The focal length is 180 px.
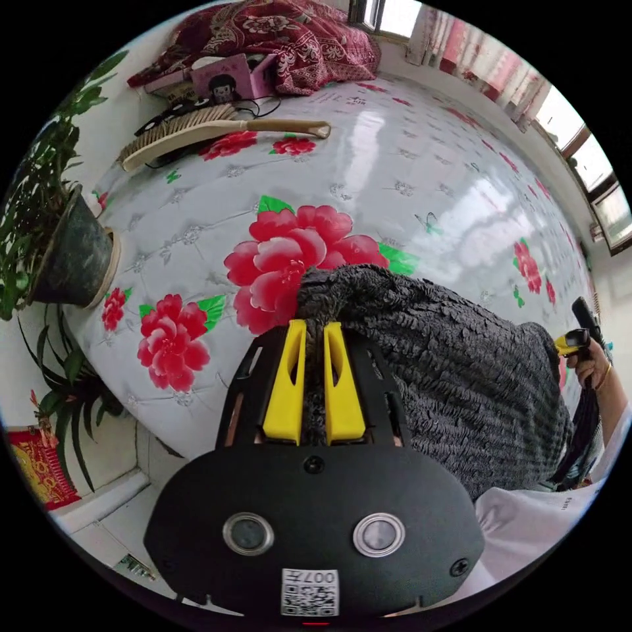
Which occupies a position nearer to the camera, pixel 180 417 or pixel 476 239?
pixel 180 417

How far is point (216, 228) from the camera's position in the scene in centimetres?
24.6

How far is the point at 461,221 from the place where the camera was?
28.1 centimetres

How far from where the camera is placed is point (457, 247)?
10.55 inches

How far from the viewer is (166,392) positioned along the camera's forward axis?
203 millimetres

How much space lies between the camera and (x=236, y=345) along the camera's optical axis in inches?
8.83

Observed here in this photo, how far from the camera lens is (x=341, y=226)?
0.834 feet

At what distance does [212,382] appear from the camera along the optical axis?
0.699 ft

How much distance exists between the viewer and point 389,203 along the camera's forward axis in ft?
0.88

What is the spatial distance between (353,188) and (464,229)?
239 mm

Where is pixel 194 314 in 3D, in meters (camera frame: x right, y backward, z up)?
(-0.176, -0.227, 0.010)

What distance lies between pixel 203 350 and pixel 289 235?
20.1cm

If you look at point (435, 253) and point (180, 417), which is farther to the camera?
point (435, 253)

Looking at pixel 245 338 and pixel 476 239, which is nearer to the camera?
pixel 245 338

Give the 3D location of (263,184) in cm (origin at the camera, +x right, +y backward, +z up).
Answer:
(-9.8, -26.2, 23.6)

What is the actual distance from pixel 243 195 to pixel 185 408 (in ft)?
1.13

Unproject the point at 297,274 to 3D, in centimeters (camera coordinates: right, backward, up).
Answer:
(-2.9, -24.0, 6.2)

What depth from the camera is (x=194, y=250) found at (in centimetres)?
24.0

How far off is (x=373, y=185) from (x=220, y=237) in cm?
27.6

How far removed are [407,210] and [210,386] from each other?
1.359 ft

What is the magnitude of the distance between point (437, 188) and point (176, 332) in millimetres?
558
